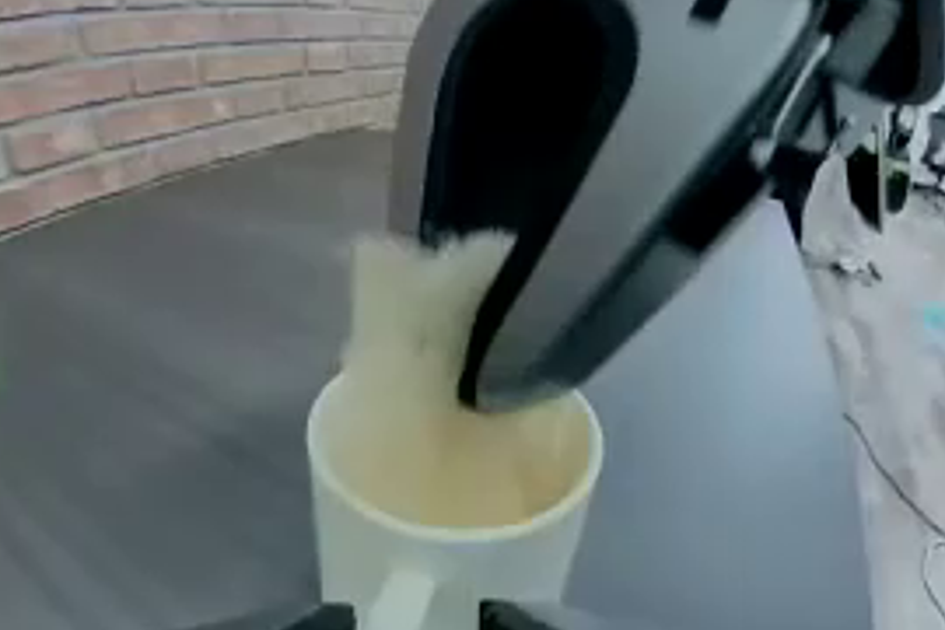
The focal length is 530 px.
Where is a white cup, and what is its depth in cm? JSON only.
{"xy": [414, 582], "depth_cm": 12.9}
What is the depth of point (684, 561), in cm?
22.1
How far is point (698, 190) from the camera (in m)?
0.088
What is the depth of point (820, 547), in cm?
22.1
